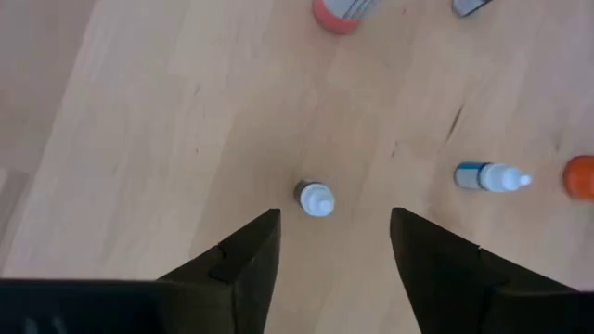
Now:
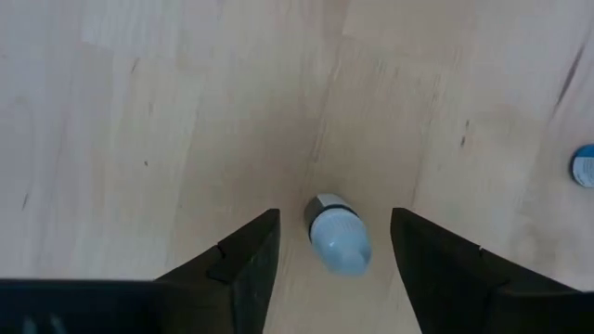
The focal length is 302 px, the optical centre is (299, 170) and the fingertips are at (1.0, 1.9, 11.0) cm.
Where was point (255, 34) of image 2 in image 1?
[272, 78]
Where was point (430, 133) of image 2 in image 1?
[374, 147]
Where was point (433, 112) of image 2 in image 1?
[376, 135]
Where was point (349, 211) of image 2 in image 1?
[324, 186]
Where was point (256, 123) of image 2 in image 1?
[267, 134]
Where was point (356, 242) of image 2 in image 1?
[329, 205]
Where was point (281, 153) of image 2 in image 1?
[282, 153]
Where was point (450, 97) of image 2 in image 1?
[387, 126]
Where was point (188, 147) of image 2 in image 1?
[224, 147]
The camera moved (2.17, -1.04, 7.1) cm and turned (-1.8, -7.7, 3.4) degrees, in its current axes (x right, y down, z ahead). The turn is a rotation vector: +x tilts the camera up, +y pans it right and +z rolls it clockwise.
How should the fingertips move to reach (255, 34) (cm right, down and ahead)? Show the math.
Match in image 1: (272, 78)
Lens distortion: small
Without the rotation = (272, 78) rotated by (1.8, 7.7, -3.4) degrees = (307, 69)
Parallax in x = 307 - 255 = 52 px
Pixels from centre = 307 - 299 = 8 px
Depth = (focal length · move right - pixels from centre · move ahead) / parallax = (302 · 2.17 - 8 · 7.1) / 52 = (655.34 - 56.8) / 52 = 598.54 / 52 = 11.5 cm
Right of the camera = (x - centre x) · depth / focal length = (255 - 299) · 11.5 / 302 = -1.7 cm
Down from the camera = (y - centre y) · depth / focal length = (34 - 170) · 11.5 / 302 = -5.2 cm
From the fingertips = (right, down, depth) - fingertips = (-1.7, -5.2, 11.5) - (1.0, 1.9, 11.0) = (-2.7, -7.1, 0.5) cm
Between the fingers? no
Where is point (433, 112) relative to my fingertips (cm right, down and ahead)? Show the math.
Match in image 1: (376, 135)
Lens distortion: small, but the point shifts too little to triangulate reliably
Depth by eye ≈ 12.8 cm
Right of the camera = (x - centre x) · depth / focal length = (433 - 299) · 12.8 / 302 = 5.7 cm
Down from the camera = (y - centre y) · depth / focal length = (112 - 170) · 12.8 / 302 = -2.5 cm
From the fingertips = (right, down, depth) - fingertips = (5.7, -2.5, 12.8) - (1.0, 1.9, 11.0) = (4.7, -4.4, 1.8) cm
Between the fingers? no
